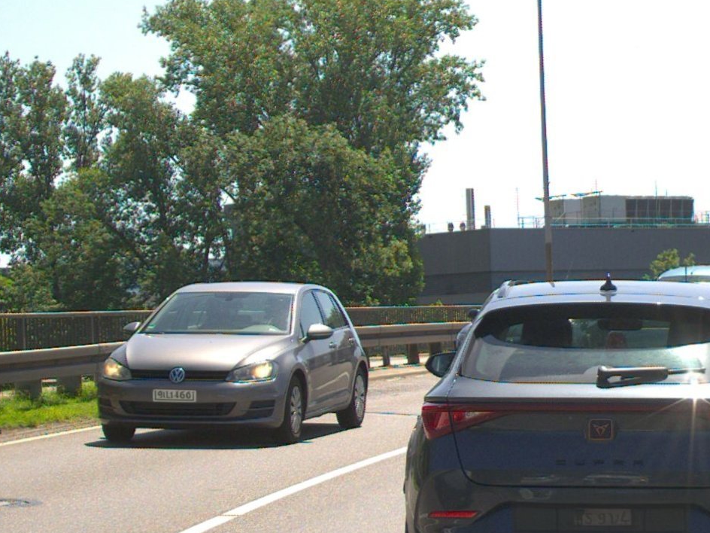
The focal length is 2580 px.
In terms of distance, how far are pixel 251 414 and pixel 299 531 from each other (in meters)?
7.76

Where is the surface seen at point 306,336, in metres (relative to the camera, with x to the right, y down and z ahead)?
(-0.45, 0.63, 23.68)

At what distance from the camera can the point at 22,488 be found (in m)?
18.1

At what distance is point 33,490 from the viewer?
1786 centimetres

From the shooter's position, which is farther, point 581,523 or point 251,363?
point 251,363

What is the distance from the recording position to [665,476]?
9.78m

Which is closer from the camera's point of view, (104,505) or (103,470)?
(104,505)

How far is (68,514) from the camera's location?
16064 millimetres

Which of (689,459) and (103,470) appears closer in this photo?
(689,459)

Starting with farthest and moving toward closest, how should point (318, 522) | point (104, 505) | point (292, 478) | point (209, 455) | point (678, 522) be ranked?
point (209, 455) → point (292, 478) → point (104, 505) → point (318, 522) → point (678, 522)

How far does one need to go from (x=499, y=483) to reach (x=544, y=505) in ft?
0.63

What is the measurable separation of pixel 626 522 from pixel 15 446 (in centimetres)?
1279

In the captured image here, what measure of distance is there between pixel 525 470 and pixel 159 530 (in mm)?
5501

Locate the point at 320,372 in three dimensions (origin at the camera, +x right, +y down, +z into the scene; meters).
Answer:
(-0.31, 0.95, 23.39)

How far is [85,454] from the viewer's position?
21.2m

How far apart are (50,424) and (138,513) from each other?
8508 millimetres

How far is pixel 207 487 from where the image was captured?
18060 millimetres

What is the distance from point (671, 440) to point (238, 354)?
526 inches

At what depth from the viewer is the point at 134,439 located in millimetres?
23505

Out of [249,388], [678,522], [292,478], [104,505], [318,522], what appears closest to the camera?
[678,522]

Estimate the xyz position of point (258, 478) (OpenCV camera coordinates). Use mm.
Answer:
(-707, 1535, 18850)

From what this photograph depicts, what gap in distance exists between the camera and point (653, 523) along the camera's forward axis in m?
9.82

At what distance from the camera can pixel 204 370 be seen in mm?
23029
